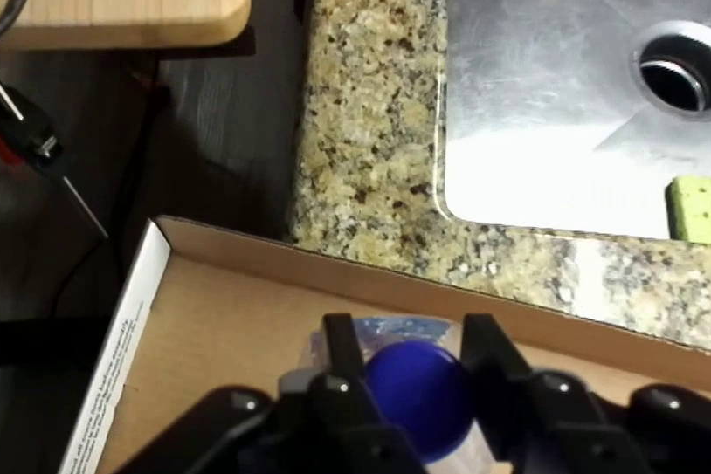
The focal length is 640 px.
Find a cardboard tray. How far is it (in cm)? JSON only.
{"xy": [226, 299], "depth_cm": 36.1}
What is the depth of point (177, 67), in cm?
139.3
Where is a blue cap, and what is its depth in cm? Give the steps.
Pixel: (420, 387)
Endpoints: (384, 347), (465, 438)
Apparent size = sqrt((465 - 384)^2 + (438 - 347)^2) = 122 px
Physical size: about 3.0 cm
Depth = focal length * physical size / apparent size = 640 * 3.0 / 122 = 15.7 cm
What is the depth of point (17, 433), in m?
1.17
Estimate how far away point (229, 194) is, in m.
1.31
